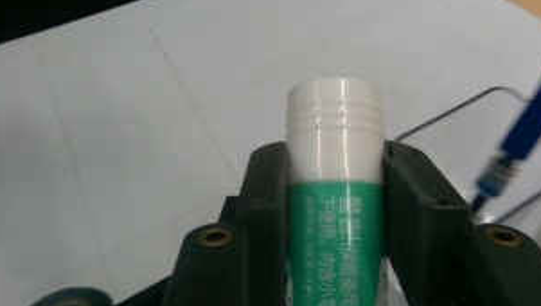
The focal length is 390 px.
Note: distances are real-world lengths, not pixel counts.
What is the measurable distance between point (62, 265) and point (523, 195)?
28.3cm

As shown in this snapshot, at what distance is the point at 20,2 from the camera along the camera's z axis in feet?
1.331

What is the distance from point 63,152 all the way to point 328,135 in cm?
26.7

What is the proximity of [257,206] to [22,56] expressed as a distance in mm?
373

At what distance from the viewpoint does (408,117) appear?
277mm

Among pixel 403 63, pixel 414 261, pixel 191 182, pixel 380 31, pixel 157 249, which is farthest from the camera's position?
pixel 380 31

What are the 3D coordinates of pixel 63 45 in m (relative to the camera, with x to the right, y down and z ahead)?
(-0.185, -0.096, 0.364)

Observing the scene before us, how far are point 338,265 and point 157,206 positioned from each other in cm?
20.5

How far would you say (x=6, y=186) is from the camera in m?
0.278

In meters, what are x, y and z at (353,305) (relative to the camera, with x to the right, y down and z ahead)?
(0.015, 0.027, 0.068)

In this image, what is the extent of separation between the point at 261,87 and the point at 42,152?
166 mm

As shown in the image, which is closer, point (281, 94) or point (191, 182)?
point (191, 182)

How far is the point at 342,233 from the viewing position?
71 millimetres

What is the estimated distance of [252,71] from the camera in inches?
12.68

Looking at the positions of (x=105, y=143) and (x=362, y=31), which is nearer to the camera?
(x=105, y=143)

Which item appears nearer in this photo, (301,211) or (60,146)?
(301,211)

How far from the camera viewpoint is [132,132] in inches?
11.63

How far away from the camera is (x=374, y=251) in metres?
0.072

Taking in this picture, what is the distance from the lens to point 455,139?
0.574 feet

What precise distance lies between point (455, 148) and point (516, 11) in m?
0.241

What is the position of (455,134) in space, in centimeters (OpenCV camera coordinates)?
(8.4, -0.9, 17.2)

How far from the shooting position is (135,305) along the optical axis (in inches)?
2.52

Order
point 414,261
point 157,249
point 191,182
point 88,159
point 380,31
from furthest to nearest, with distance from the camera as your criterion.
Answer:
point 380,31 > point 88,159 > point 191,182 > point 157,249 > point 414,261
